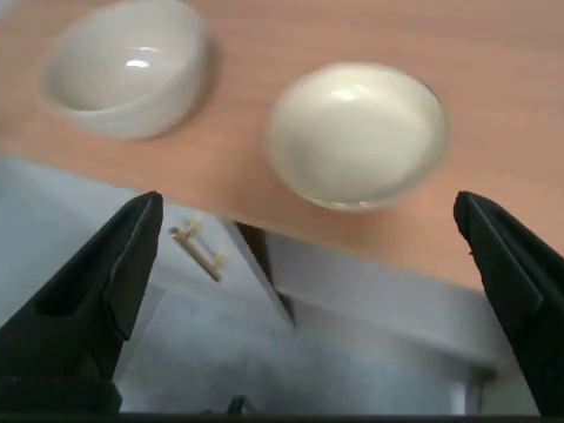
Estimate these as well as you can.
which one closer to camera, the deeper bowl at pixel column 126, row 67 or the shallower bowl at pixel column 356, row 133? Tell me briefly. The shallower bowl, by the look of it.
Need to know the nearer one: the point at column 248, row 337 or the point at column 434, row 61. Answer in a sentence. That's the point at column 434, row 61.
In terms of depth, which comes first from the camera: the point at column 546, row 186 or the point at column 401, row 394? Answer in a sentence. I'd say the point at column 546, row 186.
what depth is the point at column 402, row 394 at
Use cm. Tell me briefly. 90.9 cm.
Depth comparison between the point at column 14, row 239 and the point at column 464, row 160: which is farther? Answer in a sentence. That would be the point at column 14, row 239.
